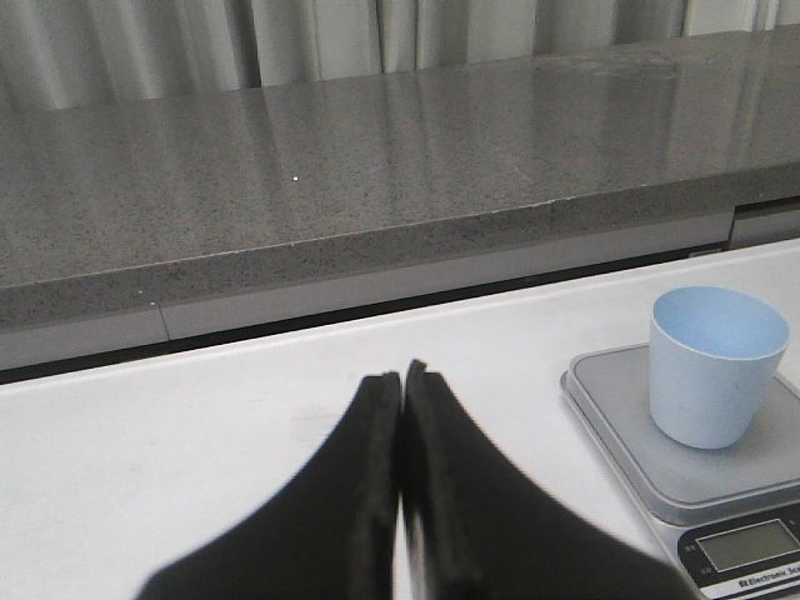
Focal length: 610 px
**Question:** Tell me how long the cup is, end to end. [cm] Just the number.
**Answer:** 9.9

